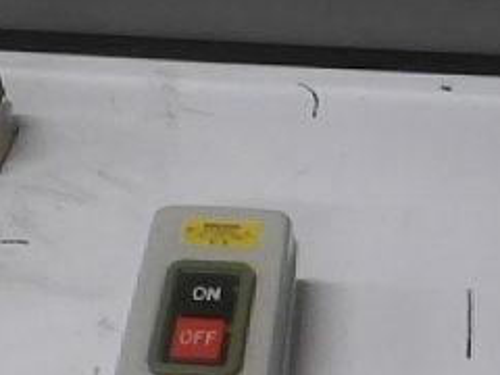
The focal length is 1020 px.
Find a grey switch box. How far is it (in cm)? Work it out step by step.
Position in the image: (205, 348)
Opposite edges: (123, 336), (287, 349)
Apparent size = sqrt((287 - 123)^2 + (349 - 336)^2) = 165 px
Actual size ≈ 5.9 cm
Depth = focal length * actual size / apparent size = 1020 * 5.9 / 165 = 36.5 cm
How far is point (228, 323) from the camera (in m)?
0.370
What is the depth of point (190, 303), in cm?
37.4
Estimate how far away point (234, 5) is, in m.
0.518
